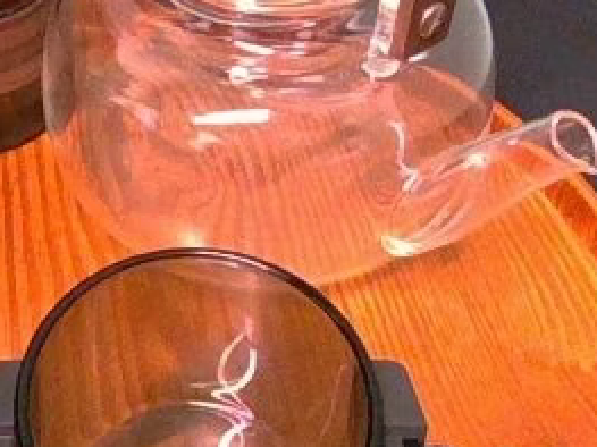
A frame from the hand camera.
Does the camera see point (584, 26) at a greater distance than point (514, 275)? Yes
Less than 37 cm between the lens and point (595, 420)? Yes
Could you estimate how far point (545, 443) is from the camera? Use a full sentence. From the look of it, point (545, 443) is 26.0 cm from the camera.
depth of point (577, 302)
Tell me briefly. Measured from the camera, point (577, 302) is 29.4 cm away.
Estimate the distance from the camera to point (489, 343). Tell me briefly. From the lens, point (489, 343) is about 28.1 cm away.
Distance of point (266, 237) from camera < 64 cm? Yes
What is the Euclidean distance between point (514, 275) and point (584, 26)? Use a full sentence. Measured point to point, point (514, 275) and point (584, 26) are 16.3 cm apart.
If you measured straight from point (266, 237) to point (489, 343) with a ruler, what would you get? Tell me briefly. Between point (266, 237) and point (489, 343), the distance is 7.4 cm.
